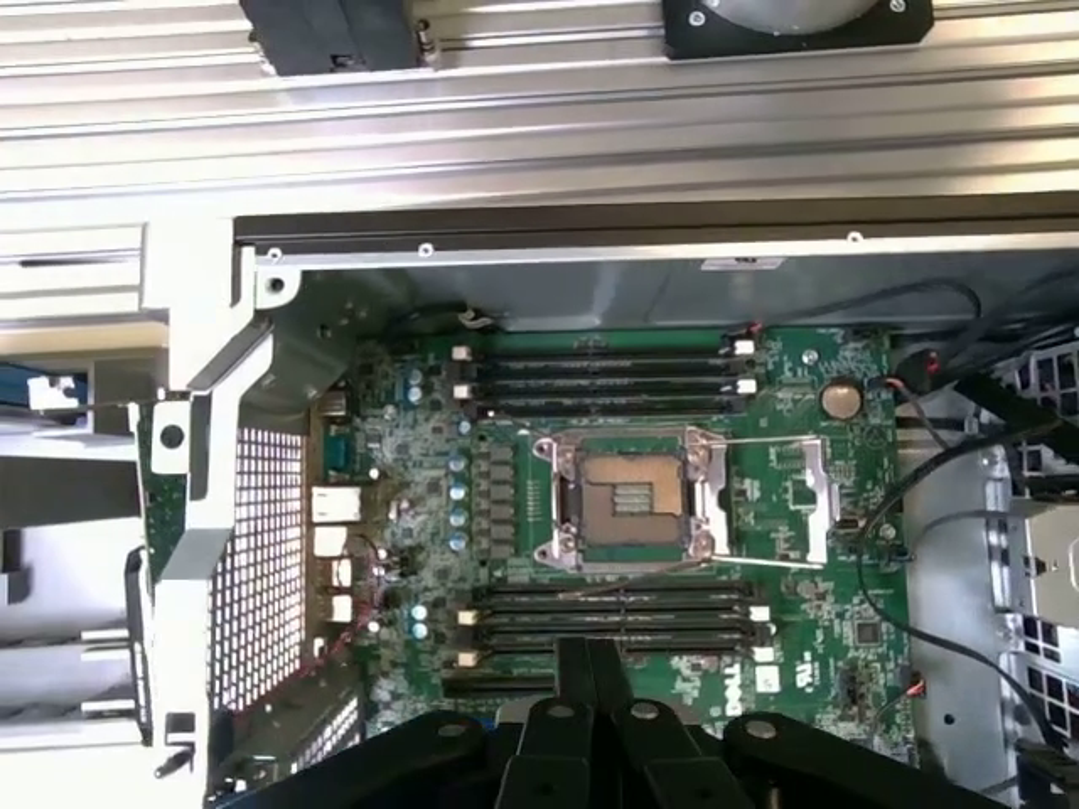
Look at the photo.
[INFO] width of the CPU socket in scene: 88 millimeters
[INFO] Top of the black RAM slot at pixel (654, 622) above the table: 16 millimeters
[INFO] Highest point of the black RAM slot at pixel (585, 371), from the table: 24 millimeters
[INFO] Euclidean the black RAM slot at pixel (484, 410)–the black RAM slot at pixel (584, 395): 55 millimeters
